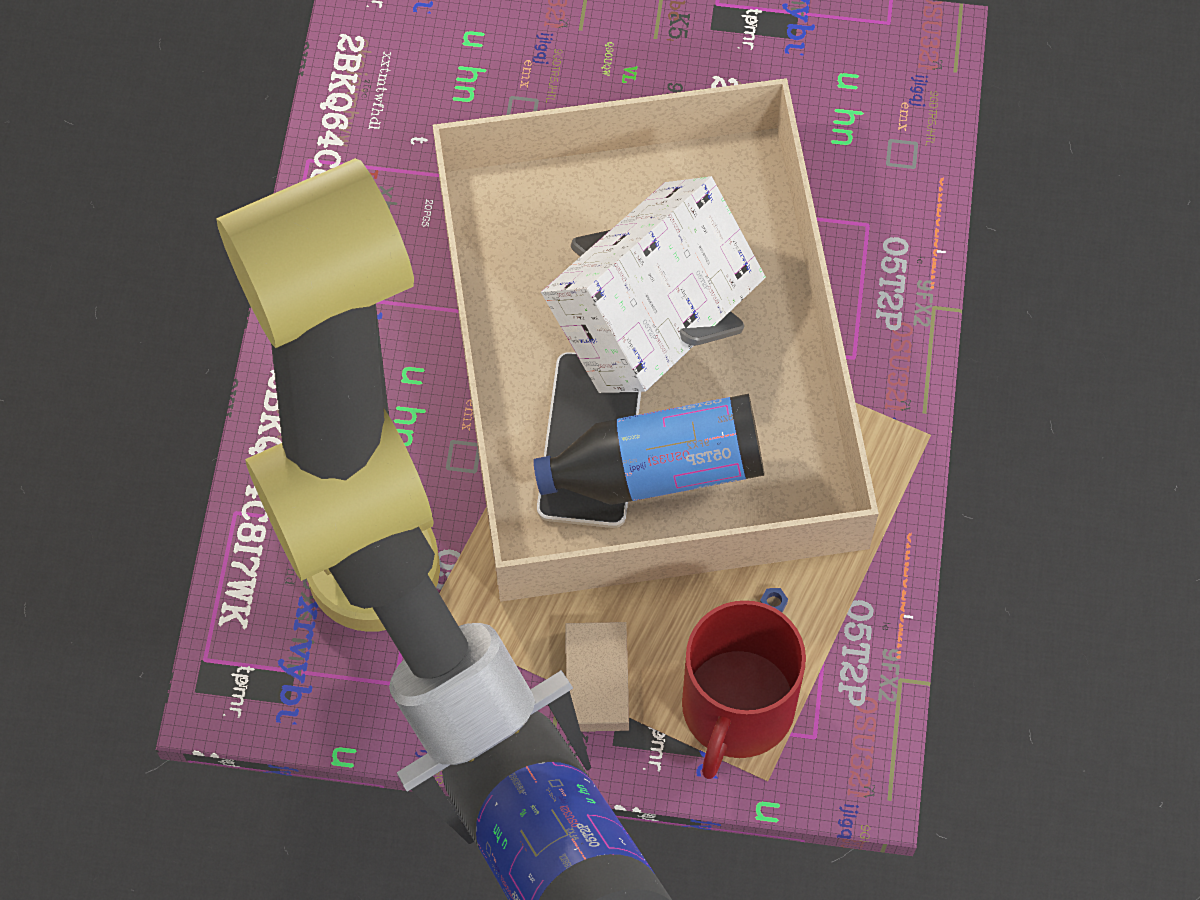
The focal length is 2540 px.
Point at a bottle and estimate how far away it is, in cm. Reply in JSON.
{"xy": [547, 822], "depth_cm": 161.9}
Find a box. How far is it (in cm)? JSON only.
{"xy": [653, 284], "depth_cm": 201.4}
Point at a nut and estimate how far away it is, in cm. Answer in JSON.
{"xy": [777, 594], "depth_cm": 201.9}
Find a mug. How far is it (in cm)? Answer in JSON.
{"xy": [741, 676], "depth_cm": 199.4}
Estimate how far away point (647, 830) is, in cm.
258.4
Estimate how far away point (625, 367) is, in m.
2.007
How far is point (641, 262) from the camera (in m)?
2.006
